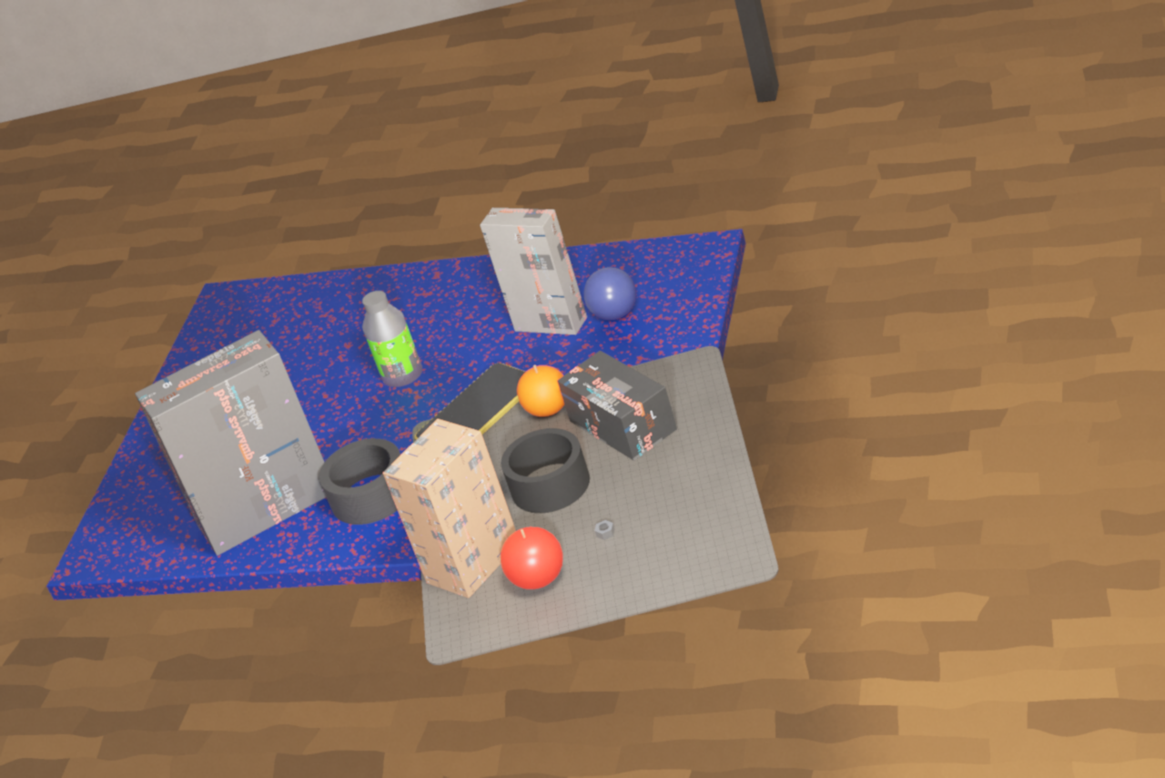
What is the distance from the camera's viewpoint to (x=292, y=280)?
2.939 metres

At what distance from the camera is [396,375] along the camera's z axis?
8.737 feet

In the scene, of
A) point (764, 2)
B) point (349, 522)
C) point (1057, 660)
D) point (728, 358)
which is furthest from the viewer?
point (764, 2)

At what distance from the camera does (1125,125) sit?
382.5 cm

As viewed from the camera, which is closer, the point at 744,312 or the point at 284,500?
the point at 284,500

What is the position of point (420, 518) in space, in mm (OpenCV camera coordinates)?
(-176, 141, 2272)

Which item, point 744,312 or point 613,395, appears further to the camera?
point 744,312

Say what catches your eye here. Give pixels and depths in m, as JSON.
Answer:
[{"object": "box", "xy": [617, 404], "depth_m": 2.419}]

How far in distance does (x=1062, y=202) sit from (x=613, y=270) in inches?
52.24

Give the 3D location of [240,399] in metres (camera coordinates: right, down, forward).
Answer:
(-0.393, 0.012, 2.410)

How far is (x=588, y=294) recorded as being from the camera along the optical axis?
2643 mm

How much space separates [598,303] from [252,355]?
0.462m

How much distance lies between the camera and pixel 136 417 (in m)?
2.765

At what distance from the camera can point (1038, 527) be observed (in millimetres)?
3066

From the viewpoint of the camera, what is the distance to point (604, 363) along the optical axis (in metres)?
2.488

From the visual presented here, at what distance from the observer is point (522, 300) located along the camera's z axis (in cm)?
266.4

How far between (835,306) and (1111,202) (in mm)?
521

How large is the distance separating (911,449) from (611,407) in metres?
0.982
